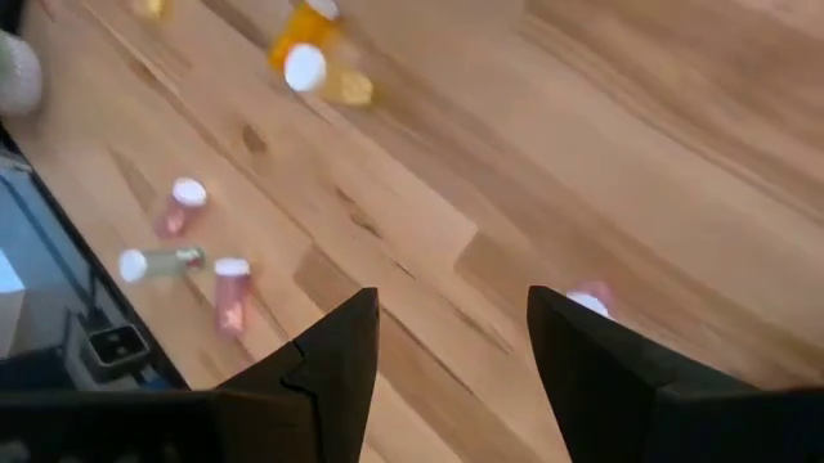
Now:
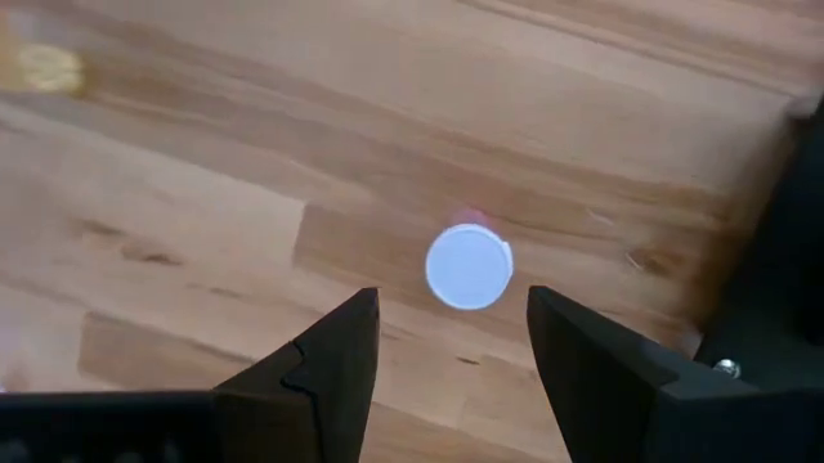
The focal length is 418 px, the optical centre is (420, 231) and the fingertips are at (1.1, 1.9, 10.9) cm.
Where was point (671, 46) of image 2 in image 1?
out of view
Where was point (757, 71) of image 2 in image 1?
out of view
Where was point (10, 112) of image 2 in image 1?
[326, 108]
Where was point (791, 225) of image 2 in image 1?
out of view
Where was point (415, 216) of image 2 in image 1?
[556, 271]
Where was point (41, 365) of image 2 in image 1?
[273, 265]
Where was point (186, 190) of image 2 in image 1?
[404, 191]
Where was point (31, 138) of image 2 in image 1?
[328, 126]
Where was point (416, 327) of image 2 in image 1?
[515, 343]
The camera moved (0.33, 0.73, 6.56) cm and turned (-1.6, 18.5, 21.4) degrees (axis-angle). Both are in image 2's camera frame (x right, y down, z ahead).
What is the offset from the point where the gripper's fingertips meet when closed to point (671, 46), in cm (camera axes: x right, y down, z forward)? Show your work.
Same point in image 1: out of view, so can't triangulate
Depth by eye ≈ 16.5 cm
Right of the camera = (x - centre x) · depth / focal length = (671 - 420) · 16.5 / 418 = 9.9 cm
Down from the camera = (y - centre y) · depth / focal length = (46 - 231) · 16.5 / 418 = -7.3 cm
From the fingertips = (right, down, depth) - fingertips = (9.9, -7.3, 16.5) - (1.1, 1.9, 10.9) = (8.8, -9.2, 5.6) cm
Would the fingertips close on that exact spot? no
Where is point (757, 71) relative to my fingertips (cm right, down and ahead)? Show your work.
Same point in image 1: out of view, so can't triangulate
Depth by eye ≈ 16.4 cm
Right of the camera ≈ 13.4 cm
Down from the camera ≈ -6.4 cm
From the fingertips = (right, down, depth) - fingertips = (13.4, -6.4, 16.4) - (1.1, 1.9, 10.9) = (12.3, -8.3, 5.5) cm
Would the fingertips close on that exact spot? no
